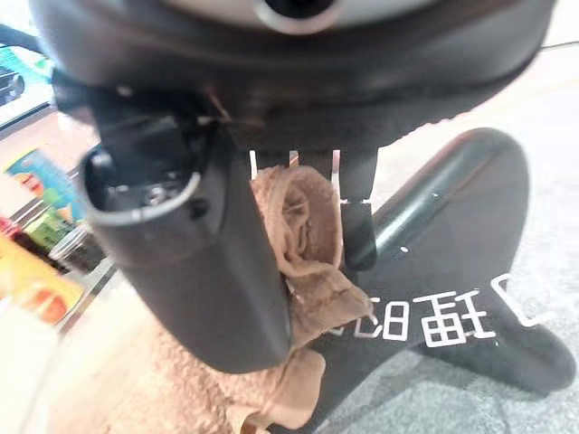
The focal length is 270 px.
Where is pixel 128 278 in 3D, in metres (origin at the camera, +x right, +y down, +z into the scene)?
(-0.036, 0.012, 0.060)

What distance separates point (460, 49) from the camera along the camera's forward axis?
0.144 feet

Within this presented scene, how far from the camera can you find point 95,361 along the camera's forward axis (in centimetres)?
11.9

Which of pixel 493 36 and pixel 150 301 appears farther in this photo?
pixel 150 301

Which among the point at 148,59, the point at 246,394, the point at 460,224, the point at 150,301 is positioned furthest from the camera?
the point at 460,224

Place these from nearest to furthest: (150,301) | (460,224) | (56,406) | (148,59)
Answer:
1. (148,59)
2. (150,301)
3. (56,406)
4. (460,224)

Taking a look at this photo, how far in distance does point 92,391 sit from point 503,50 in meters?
0.170

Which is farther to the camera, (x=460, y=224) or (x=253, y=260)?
(x=460, y=224)

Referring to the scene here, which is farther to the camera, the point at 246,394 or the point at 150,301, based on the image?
the point at 246,394

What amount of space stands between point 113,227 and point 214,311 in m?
0.031

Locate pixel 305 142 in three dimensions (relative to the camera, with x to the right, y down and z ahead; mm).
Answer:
(4, -21, 68)

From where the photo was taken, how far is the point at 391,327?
12.8 centimetres

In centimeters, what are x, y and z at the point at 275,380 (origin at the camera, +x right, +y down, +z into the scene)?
(-0.6, 5.6, 9.9)

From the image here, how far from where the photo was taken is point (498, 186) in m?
0.169

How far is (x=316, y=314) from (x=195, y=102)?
71 mm

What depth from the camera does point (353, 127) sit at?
0.062 m

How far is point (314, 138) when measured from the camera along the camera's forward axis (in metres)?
0.066

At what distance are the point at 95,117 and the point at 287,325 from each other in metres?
0.071

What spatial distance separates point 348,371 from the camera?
12.4 centimetres

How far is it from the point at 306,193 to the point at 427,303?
90 millimetres

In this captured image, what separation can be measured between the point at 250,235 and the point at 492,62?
0.057m

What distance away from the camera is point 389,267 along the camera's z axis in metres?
0.147

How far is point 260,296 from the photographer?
7.1cm
